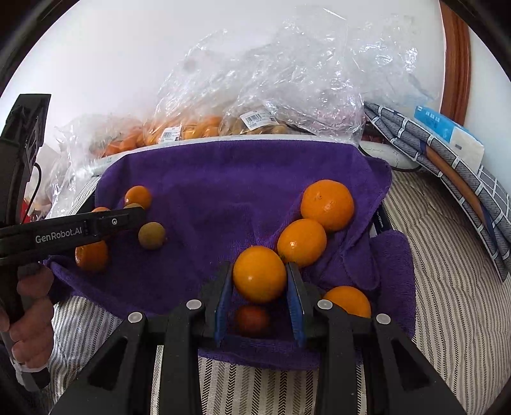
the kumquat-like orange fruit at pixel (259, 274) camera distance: 10.2 centimeters
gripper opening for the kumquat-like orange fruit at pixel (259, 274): 3.0 centimeters
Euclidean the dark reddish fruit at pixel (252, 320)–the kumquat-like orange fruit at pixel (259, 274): 2.6 centimeters
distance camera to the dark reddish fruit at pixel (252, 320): 9.5 centimeters
